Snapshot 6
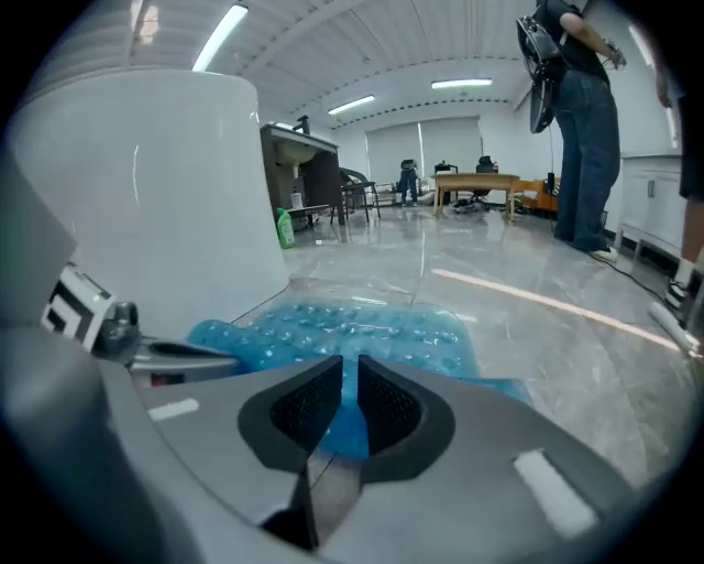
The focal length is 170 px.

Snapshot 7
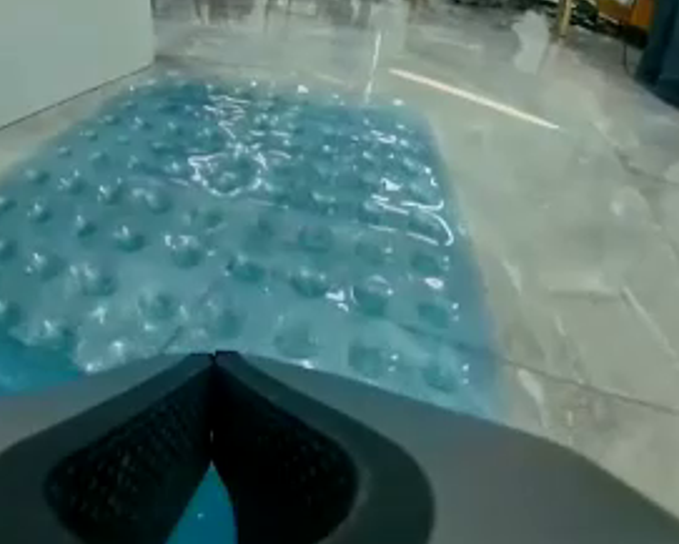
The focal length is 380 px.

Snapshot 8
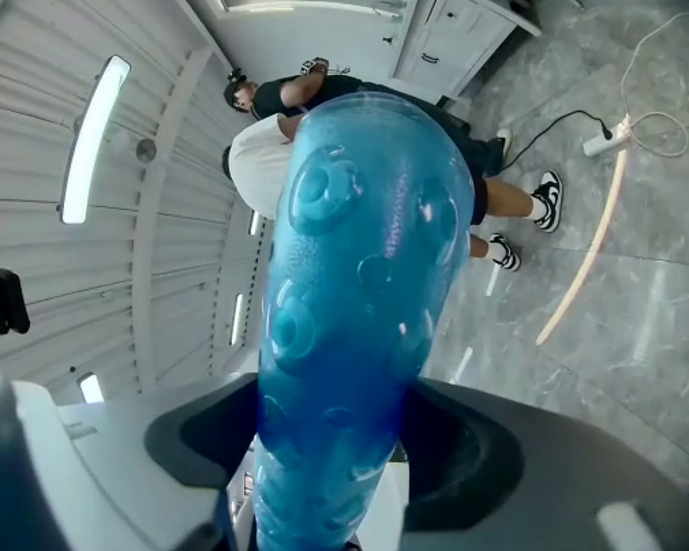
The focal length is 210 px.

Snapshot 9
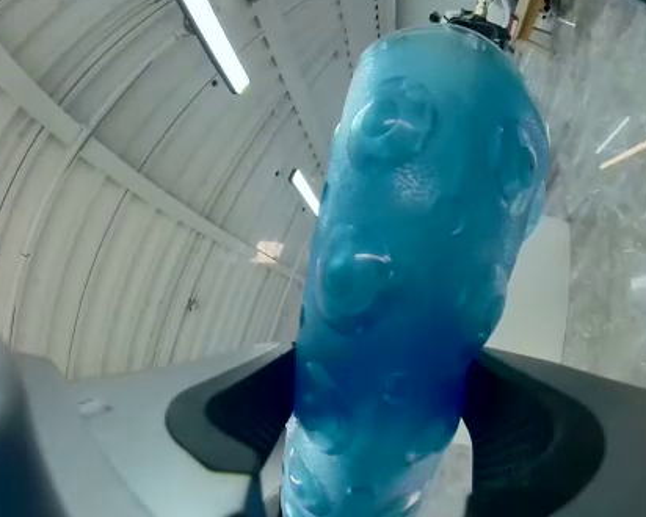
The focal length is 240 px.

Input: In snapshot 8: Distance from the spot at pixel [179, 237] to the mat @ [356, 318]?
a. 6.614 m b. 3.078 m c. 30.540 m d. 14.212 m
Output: b.
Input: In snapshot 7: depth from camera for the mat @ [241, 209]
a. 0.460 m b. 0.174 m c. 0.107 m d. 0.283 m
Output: d.
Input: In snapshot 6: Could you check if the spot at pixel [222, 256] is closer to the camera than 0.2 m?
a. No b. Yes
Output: a.
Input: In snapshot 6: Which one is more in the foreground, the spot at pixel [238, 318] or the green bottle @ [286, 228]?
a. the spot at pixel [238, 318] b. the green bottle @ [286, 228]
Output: a.
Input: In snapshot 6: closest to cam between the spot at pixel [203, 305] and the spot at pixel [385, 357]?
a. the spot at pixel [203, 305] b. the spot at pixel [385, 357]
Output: b.
